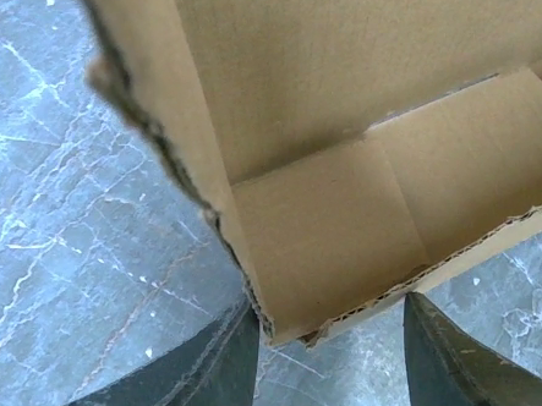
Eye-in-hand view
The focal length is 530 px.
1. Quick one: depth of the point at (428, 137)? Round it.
It's about 8 inches away.
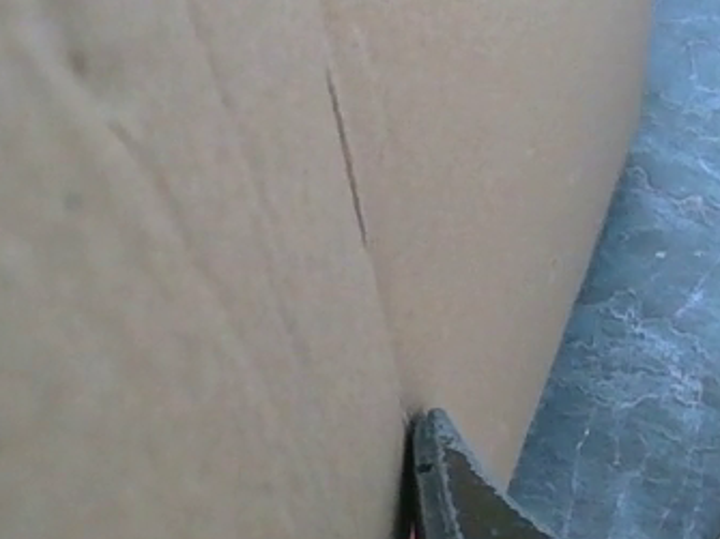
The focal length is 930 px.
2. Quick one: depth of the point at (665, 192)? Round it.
It's about 13 inches away.
